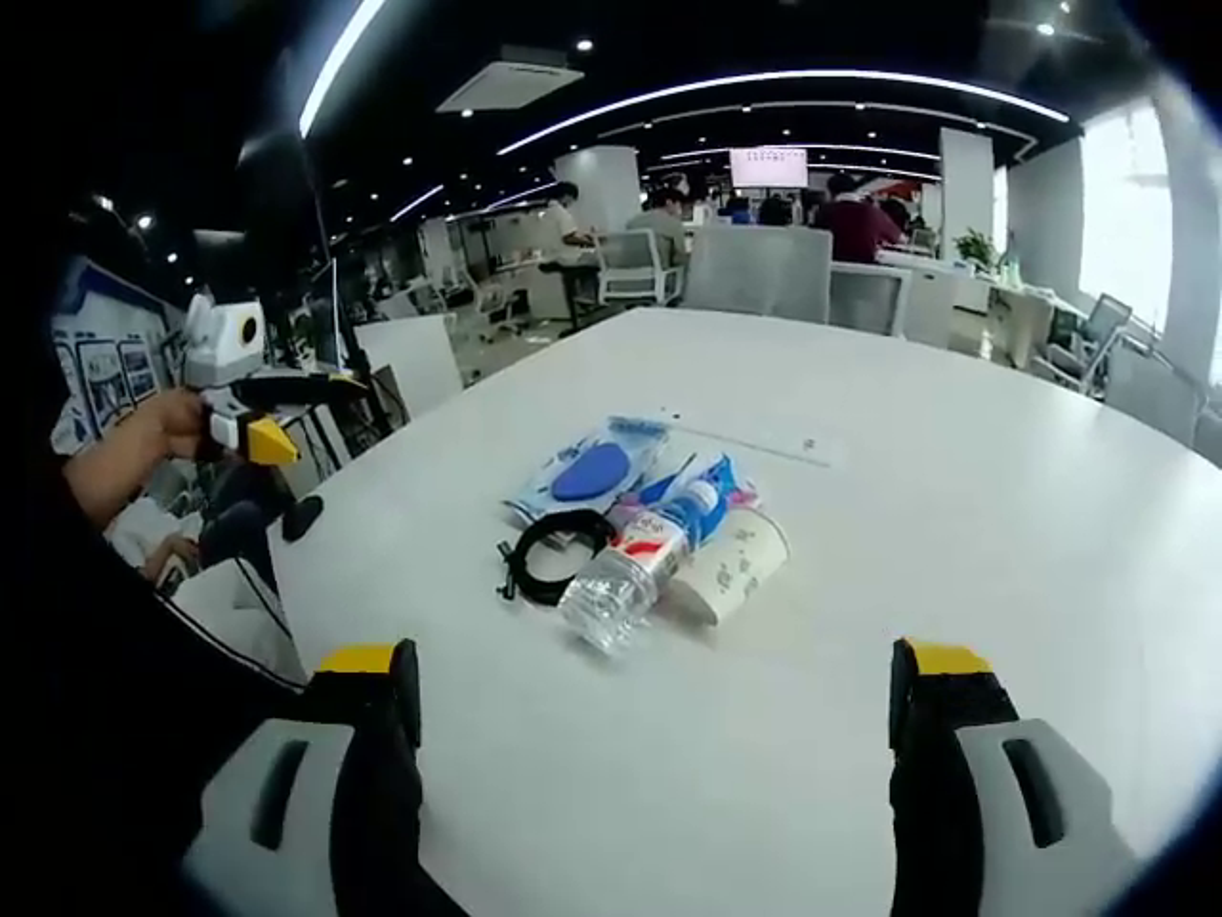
Would you mind estimating how wide the bottle at <613, 591> is, in inches? Reply in plain English.
=> The bottle at <613, 591>: about 2.0 inches.
From this vantage point, how far off is the blue disc, in inches? Reply in plain English.
=> Roughly 19.8 inches from the viewpoint.
So how far away from us is the bottle at <613, 591> in this picture, in inches? Reply in plain English.
=> It's roughly 12.0 inches from the lens.
I'd like to know the distance between the bottle at <613, 591> and the blue disc at <600, 469>. Measure in inches. Reply in plain English.
=> Roughly 8.7 inches.
